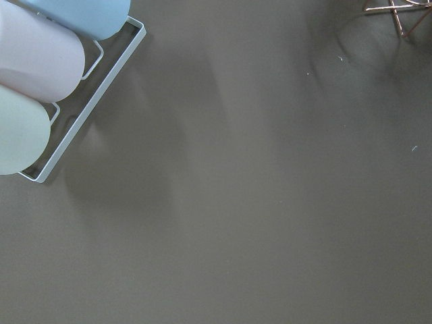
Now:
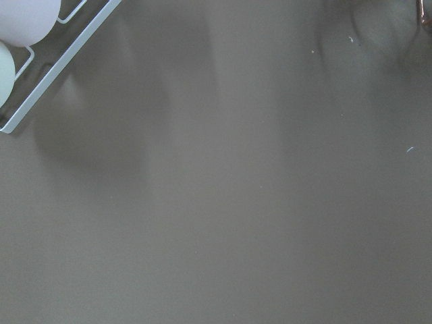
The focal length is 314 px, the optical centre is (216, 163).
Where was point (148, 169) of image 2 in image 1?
[172, 198]
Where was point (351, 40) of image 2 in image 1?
[340, 59]
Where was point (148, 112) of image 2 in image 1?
[167, 147]
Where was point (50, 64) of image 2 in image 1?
[74, 116]
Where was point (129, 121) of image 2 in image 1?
[150, 157]
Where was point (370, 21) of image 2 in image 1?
[354, 40]
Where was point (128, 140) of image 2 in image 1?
[151, 174]
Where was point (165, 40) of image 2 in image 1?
[173, 82]
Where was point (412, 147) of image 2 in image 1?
[416, 146]
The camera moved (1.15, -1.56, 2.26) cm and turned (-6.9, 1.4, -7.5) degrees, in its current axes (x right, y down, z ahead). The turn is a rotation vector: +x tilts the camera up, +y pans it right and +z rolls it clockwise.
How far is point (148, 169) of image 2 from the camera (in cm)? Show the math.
Match in image 1: (172, 198)
Lens distortion: small
Without the rotation = (172, 198) rotated by (6.9, -1.4, 7.5) degrees = (163, 154)
Parallax in x = 163 − 148 = 15 px
Pixels from centre = 163 − 216 = -53 px
Depth = (focal length × move right − pixels from centre × move ahead) / parallax = (314 × 1.15 − (-53) × 2.26) / 15 = (361.1 − (-119.78)) / 15 = 480.88 / 15 = 32.1 cm
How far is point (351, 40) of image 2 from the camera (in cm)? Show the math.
Match in image 1: (340, 59)
Lens distortion: small
Without the rotation = (340, 59) rotated by (6.9, -1.4, 7.5) degrees = (352, 34)
Parallax in y = 34 − 40 = -6 px, too small to triangulate
Depth by eye ≈ 34.7 cm
